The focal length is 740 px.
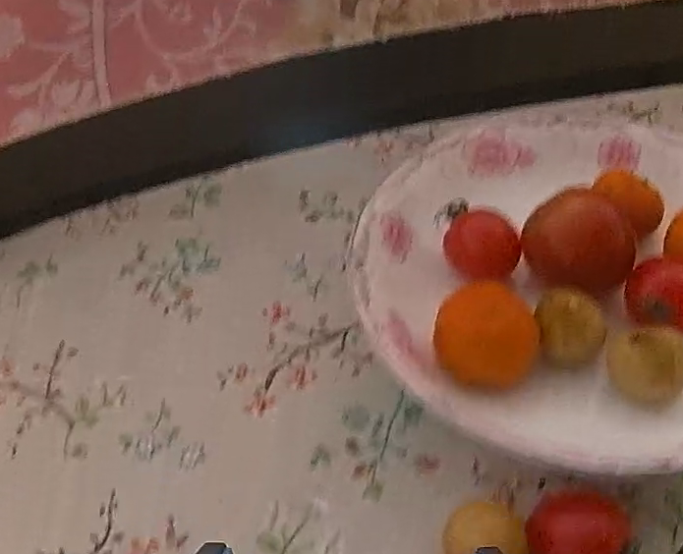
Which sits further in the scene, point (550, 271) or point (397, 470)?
point (550, 271)

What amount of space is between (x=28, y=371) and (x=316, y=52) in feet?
0.648

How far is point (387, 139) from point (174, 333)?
5.83 inches

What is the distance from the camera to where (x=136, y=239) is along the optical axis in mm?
339

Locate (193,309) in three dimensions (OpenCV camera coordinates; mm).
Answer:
(-62, 13, 303)

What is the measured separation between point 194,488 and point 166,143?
18.2 centimetres

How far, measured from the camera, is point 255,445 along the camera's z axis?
252 mm

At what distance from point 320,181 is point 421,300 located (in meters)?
0.104

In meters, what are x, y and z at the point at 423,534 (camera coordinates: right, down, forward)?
(0.026, 0.081, 0.221)

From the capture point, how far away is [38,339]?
11.81 inches

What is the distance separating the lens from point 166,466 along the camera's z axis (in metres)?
0.249

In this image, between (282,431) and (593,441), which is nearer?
(593,441)

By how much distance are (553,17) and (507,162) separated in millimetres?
101

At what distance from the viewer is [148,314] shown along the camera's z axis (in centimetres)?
30.3

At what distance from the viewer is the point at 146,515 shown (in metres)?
0.234

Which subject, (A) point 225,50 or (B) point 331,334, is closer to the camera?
(B) point 331,334

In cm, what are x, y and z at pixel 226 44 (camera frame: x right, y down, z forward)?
(-5.4, -11.1, 33.4)

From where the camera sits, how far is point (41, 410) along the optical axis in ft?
0.892

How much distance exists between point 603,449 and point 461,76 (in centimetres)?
22.0

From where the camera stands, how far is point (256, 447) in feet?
0.824

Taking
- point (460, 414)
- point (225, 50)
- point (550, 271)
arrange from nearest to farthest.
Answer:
point (460, 414)
point (550, 271)
point (225, 50)

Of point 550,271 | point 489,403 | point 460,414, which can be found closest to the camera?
point 460,414

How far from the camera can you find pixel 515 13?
35.0 cm
